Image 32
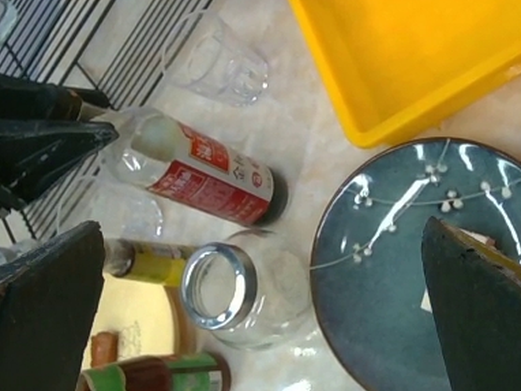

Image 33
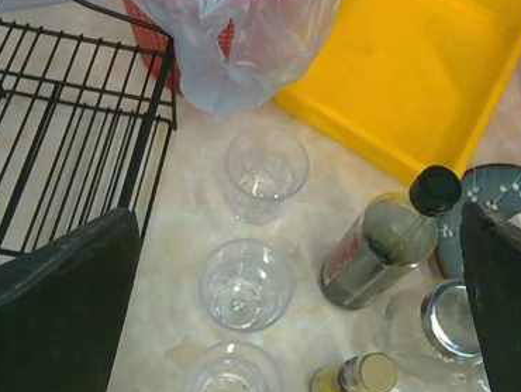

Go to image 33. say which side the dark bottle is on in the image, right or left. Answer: Right.
